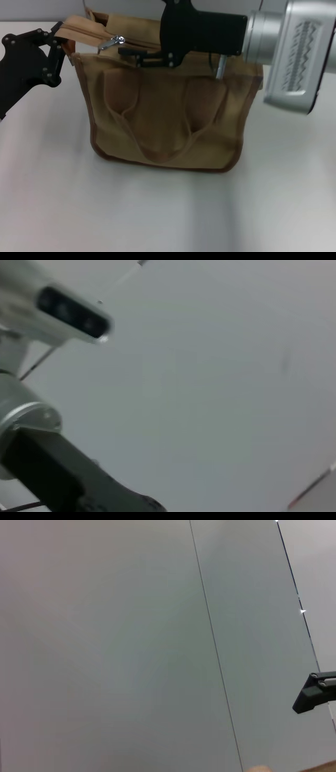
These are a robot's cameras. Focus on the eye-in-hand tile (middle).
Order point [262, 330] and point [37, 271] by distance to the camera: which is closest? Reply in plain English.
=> It looks like point [37, 271] is nearer.
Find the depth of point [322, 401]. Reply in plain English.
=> Around 75.6 centimetres.
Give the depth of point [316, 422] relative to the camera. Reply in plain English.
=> It's roughly 76.1 centimetres from the lens.
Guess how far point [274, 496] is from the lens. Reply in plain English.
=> 77.6 centimetres or so.
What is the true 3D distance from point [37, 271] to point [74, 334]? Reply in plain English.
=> 5.2 centimetres or so.
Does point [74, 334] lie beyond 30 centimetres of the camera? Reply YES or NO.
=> YES.
